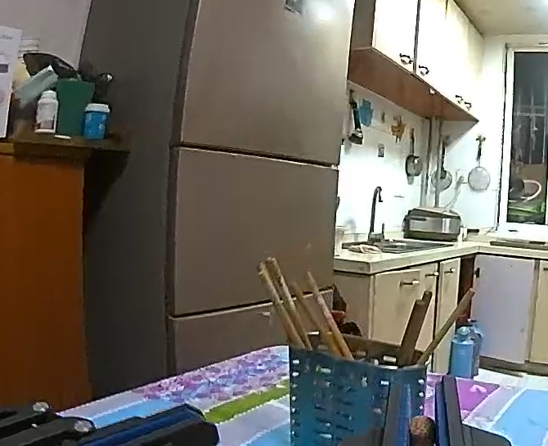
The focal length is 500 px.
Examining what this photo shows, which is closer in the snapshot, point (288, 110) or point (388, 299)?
point (288, 110)

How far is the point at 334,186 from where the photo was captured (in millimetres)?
1408

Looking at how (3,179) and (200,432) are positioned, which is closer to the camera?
(200,432)

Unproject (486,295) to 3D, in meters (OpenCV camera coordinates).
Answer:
(1.286, 0.444, 2.862)

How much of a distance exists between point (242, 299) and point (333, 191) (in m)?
0.437

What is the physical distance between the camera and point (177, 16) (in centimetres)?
105.7

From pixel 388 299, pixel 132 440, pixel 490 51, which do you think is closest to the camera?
pixel 132 440

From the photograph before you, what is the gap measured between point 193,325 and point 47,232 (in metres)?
0.389

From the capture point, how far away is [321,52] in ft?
4.278

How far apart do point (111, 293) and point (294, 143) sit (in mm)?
587

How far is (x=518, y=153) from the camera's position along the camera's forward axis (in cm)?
324.2

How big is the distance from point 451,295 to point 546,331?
72.6 centimetres

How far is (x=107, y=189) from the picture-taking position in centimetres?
122.2

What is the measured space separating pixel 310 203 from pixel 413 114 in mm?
2202

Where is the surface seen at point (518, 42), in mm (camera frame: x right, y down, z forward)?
(1681, -1352, 3165)

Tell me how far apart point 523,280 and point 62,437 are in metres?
2.991

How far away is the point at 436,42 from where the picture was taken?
2533 millimetres

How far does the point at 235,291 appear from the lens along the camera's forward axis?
1146mm

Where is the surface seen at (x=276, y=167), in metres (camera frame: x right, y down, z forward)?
(0.005, -0.133, 1.220)

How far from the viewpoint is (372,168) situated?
2.879 m

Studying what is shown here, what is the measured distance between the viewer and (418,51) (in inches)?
92.42

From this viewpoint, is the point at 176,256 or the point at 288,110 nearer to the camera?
the point at 176,256

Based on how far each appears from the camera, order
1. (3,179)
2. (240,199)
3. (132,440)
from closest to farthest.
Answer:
(132,440) → (3,179) → (240,199)
